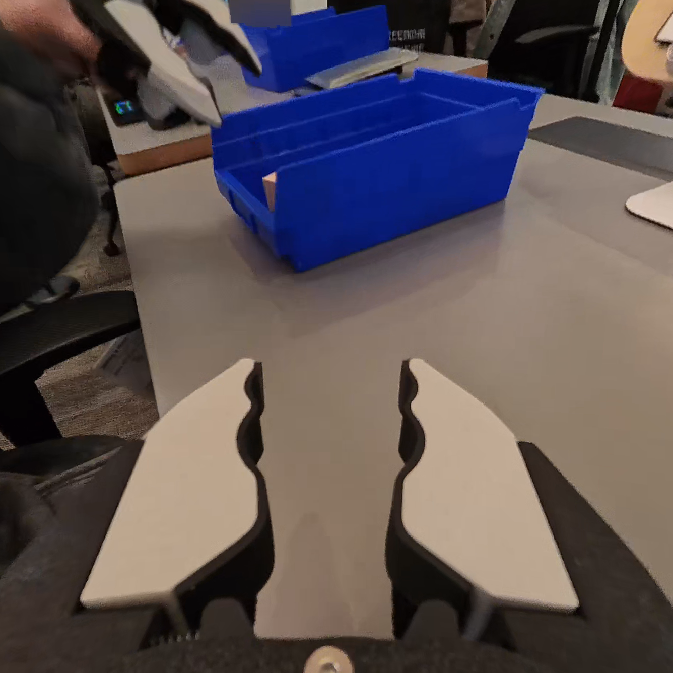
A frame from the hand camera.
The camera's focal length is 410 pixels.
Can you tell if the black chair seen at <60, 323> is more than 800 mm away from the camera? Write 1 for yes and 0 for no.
0
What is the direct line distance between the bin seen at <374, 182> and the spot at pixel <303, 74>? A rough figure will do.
Measured in 3D, the distance from the bin seen at <374, 182> to the spot at pixel <303, 74> is 687 mm.
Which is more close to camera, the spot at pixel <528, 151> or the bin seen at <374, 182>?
Of the spot at pixel <528, 151> and the bin seen at <374, 182>, the lower depth value goes to the bin seen at <374, 182>.
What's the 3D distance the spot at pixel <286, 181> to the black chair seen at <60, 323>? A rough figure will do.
The straight-line distance between the spot at pixel <286, 181> and the black chair seen at <60, 323> is 269 mm.
